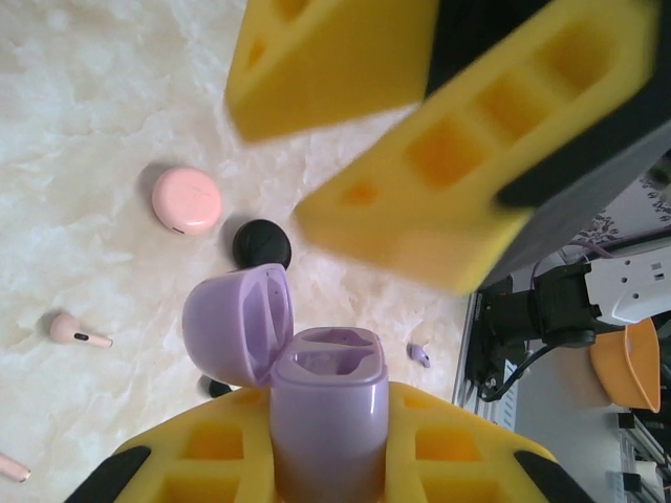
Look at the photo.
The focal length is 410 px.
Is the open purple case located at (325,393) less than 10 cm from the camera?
Yes
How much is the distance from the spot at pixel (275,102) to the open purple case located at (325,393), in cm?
Roughly 6.5 cm
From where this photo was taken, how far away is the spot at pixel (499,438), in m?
Roughly 0.066 m
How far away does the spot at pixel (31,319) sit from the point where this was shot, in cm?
Roughly 22.4 cm
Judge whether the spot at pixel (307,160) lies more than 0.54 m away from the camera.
No
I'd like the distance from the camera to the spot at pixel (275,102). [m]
Roughly 0.093 m
